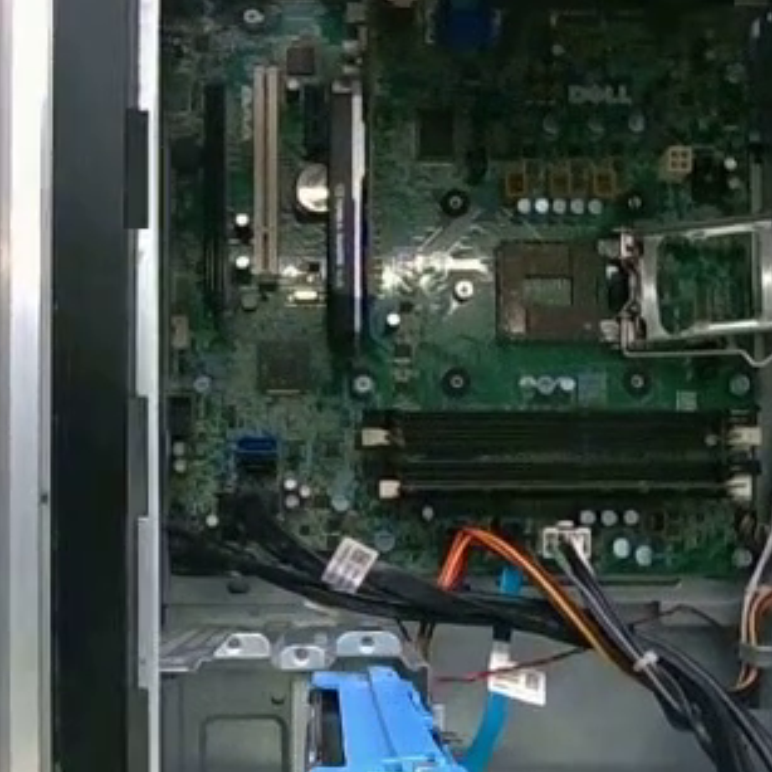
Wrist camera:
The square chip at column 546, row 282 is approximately 4.3 cm in width.
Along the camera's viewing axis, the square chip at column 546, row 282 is 41.3 cm out.
